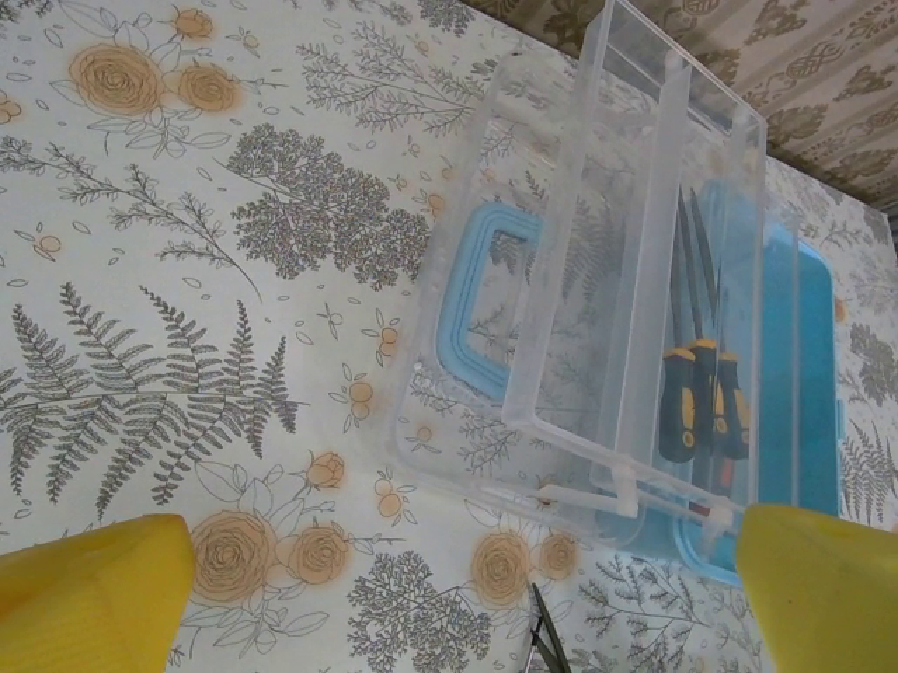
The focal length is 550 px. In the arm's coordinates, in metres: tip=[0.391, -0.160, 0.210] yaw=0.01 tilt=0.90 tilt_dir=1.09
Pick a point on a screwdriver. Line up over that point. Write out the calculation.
Screwdriver: pixel (678, 403)
Spot straight below the gripper: (252, 525)
Gap right in the image ≈ 0.199 m
Gap up in the image ≈ 0.058 m
Image right, in the arm's axes = (cos(yaw), sin(yaw)) = (cos(0.01), sin(0.01)) = (1.000, 0.010)
Image up, in the arm's axes = (-sin(yaw), cos(yaw)) = (-0.010, 1.000)
Move = gap right × image right + gap up × image up = 0.199 × (1.000, 0.010) + 0.058 × (-0.010, 1.000) = (0.198, 0.060) m
New position = tip + move = (0.391, -0.160) + (0.198, 0.060) = (0.589, -0.100) m
Length of the move = √(0.198² + 0.060²) = 0.207 m
Lined up to begin with (within 0.02 m)? 0.207 ≥ 0.02, so no
